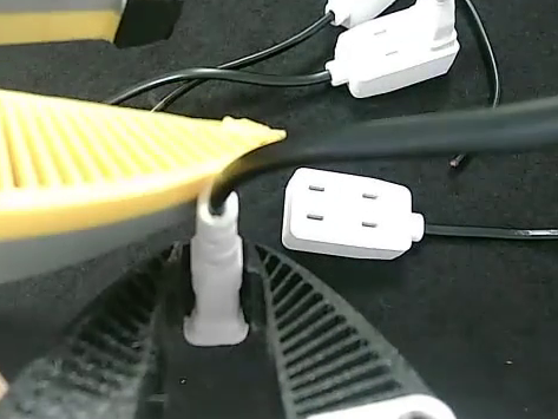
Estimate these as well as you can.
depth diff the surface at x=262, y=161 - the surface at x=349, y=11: -0.162 m
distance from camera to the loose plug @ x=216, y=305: 0.124 m
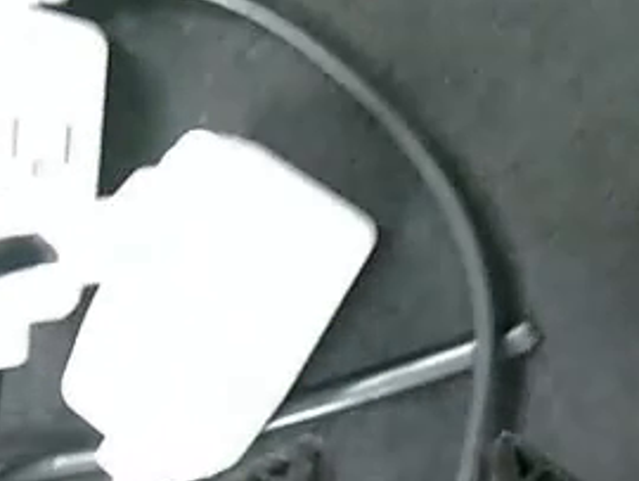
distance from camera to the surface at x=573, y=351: 0.165 m
